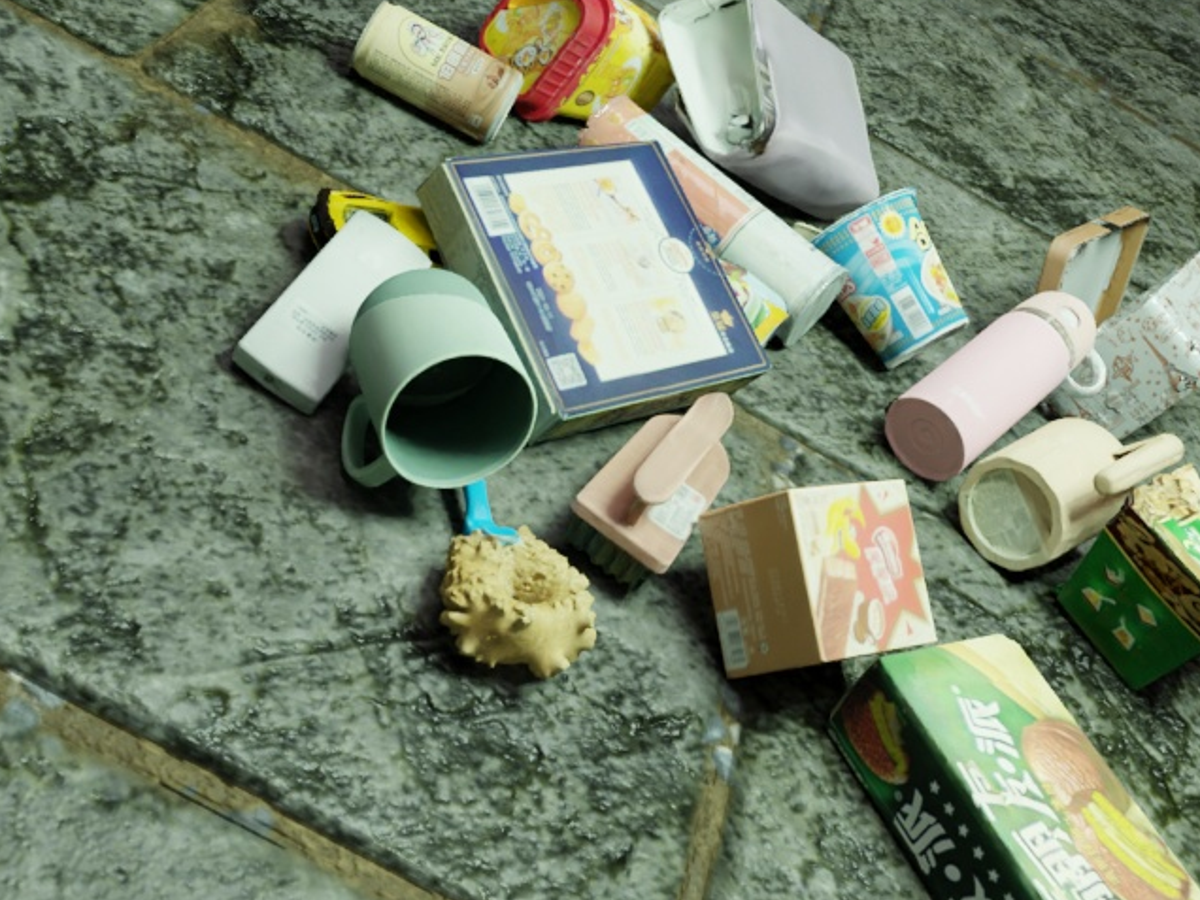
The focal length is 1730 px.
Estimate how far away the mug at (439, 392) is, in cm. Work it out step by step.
Edges: (439, 269), (439, 489)
Physical span parallel to the image plane ≈ 11.8 cm
Span in the image = 489 - 269 = 220 px
Depth = focal length * physical span / span in the image = 1730 * 11.8 / 220 = 92.8 cm
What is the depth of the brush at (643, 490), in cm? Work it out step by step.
Edges: (733, 404), (586, 555)
Physical span parallel to the image plane ≈ 12.1 cm
Span in the image = sqrt((733 - 586)^2 + (555 - 404)^2) = 211 px
Depth = focal length * physical span / span in the image = 1730 * 12.1 / 211 = 99.2 cm
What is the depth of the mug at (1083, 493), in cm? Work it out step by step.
Edges: (979, 555), (1179, 438)
Physical span parallel to the image plane ≈ 15.6 cm
Span in the image = sqrt((1179 - 979)^2 + (555 - 438)^2) = 232 px
Depth = focal length * physical span / span in the image = 1730 * 15.6 / 232 = 116.3 cm
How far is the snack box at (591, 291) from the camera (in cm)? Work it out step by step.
Edges: (526, 152), (654, 415)
Physical span parallel to the image plane ≈ 18.4 cm
Span in the image = sqrt((654 - 526)^2 + (415 - 152)^2) = 292 px
Depth = focal length * physical span / span in the image = 1730 * 18.4 / 292 = 109.0 cm
